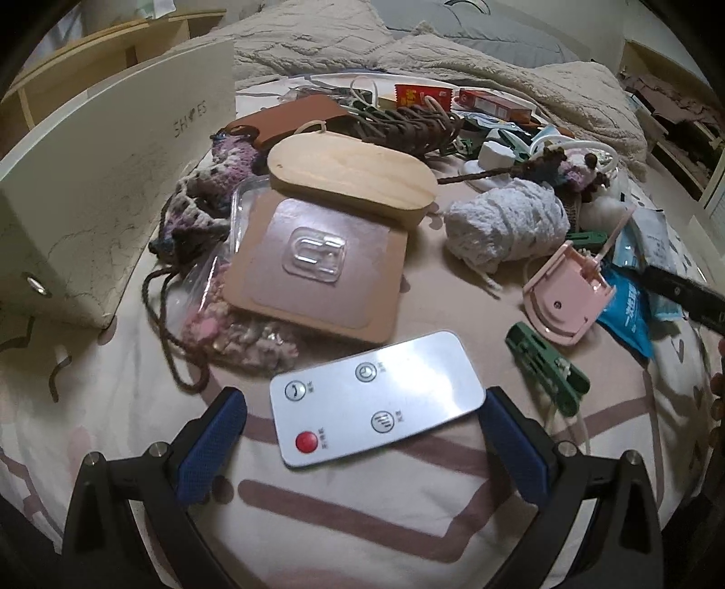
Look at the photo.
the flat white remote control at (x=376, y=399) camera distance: 4.0 in
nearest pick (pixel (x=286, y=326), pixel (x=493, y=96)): pixel (x=286, y=326)
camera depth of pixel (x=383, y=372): 4.2 in
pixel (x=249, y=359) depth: 4.3 in
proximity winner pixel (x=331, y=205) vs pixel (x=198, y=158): pixel (x=331, y=205)
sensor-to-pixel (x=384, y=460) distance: 3.7 in
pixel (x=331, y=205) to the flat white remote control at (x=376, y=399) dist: 3.5 in
